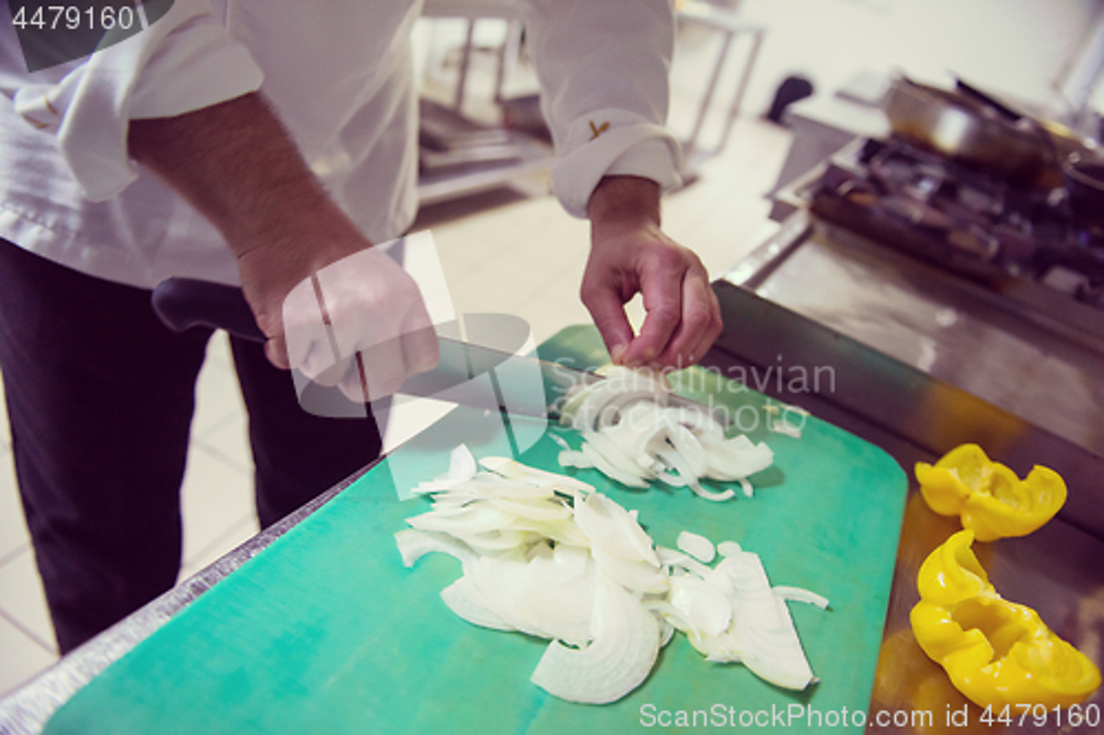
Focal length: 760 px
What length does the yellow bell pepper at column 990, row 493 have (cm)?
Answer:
8.6 cm
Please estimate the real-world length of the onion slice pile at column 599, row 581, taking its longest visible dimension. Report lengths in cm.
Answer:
21.7 cm
